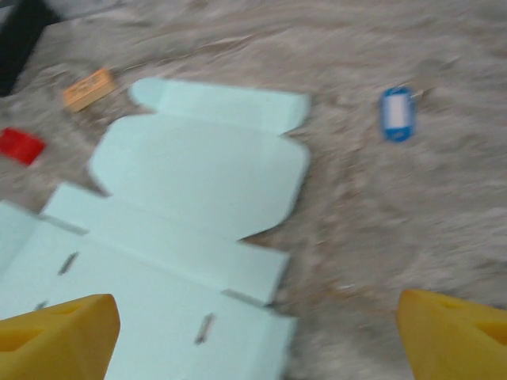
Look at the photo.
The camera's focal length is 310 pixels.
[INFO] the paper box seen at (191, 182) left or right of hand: left
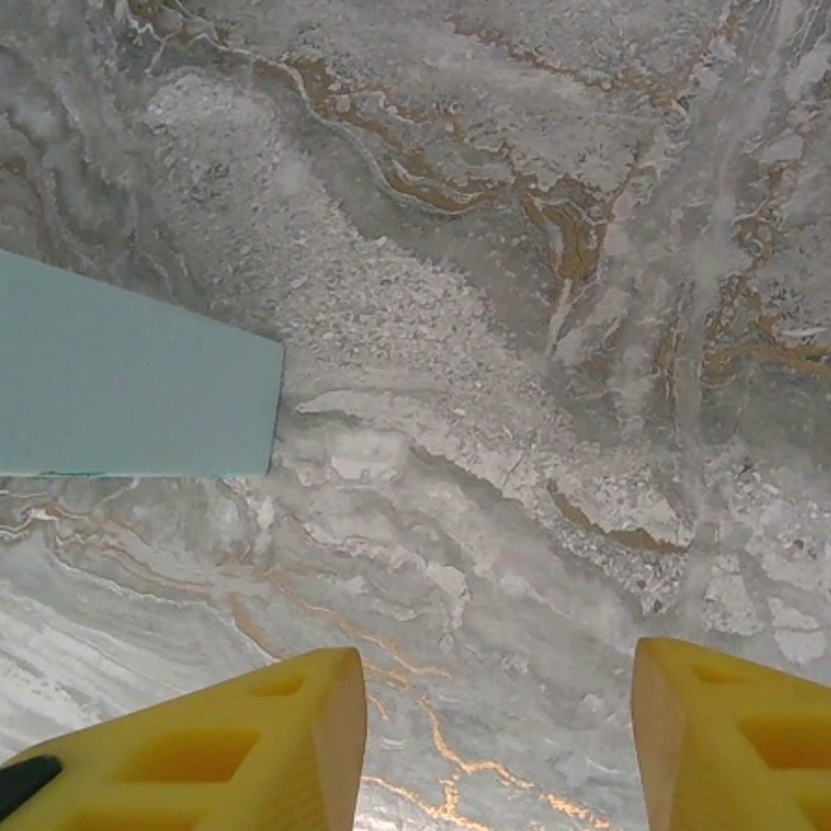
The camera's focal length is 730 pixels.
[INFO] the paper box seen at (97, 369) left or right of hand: left
